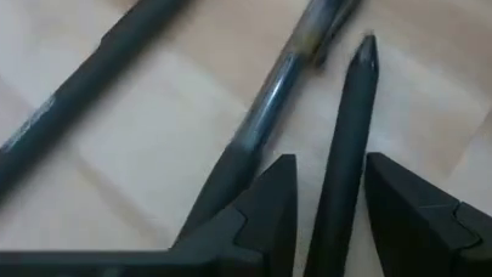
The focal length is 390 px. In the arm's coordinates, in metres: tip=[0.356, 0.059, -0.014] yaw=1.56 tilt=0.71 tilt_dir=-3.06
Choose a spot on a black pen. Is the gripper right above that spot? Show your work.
Black pen: at (348, 116)
Spot straight below the gripper: (332, 165)
Error right in the picture ≈ 0.005 m
Error up in the picture ≈ 0.015 m
Picture right, in the arm's axes = (cos(yaw), sin(yaw)) = (cos(1.56), sin(1.56)) = (0.011, 1.000)
Picture up, in the arm's axes = (-sin(yaw), cos(yaw)) = (-1.000, 0.011)
Move = error right * picture right + error up * picture up = 0.005 * (0.011, 1.000) + 0.015 * (-1.000, 0.011) = (-0.015, 0.005) m
Target = tip + move = (0.356, 0.059) + (-0.015, 0.005) = (0.341, 0.064) m
Length of the move = sqrt((-0.015)^2 + 0.005^2) = 0.016 m
Lined up (within 0.02 m)? 0.016 < 0.02, so yes
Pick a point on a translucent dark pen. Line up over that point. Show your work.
Translucent dark pen: at (295, 61)
Spot straight below the gripper: (332, 165)
Error right in the picture ≈ -0.010 m
Error up in the picture ≈ 0.033 m
Picture right, in the arm's axes = (cos(yaw), sin(yaw)) = (cos(1.56), sin(1.56)) = (0.011, 1.000)
Picture up, in the arm's axes = (-sin(yaw), cos(yaw)) = (-1.000, 0.011)
Move = error right * picture right + error up * picture up = -0.010 * (0.011, 1.000) + 0.033 * (-1.000, 0.011) = (-0.033, -0.010) m
Target = tip + move = (0.356, 0.059) + (-0.033, -0.010) = (0.323, 0.049) m
Length of the move = sqrt((-0.033)^2 + (-0.010)^2) = 0.034 m
Already lined up (within 0.02 m)? 0.034 >= 0.02, so no
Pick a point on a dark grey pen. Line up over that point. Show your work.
Dark grey pen: at (74, 109)
Spot straight below the gripper: (332, 165)
Error right in the picture ≈ -0.080 m
Error up in the picture ≈ 0.019 m
Picture right, in the arm's axes = (cos(yaw), sin(yaw)) = (cos(1.56), sin(1.56)) = (0.011, 1.000)
Picture up, in the arm's axes = (-sin(yaw), cos(yaw)) = (-1.000, 0.011)
Move = error right * picture right + error up * picture up = -0.080 * (0.011, 1.000) + 0.019 * (-1.000, 0.011) = (-0.020, -0.080) m
Target = tip + move = (0.356, 0.059) + (-0.020, -0.080) = (0.336, -0.021) m
Length of the move = sqrt((-0.020)^2 + (-0.080)^2) = 0.082 m
Already lined up (within 0.02 m)? 0.082 >= 0.02, so no
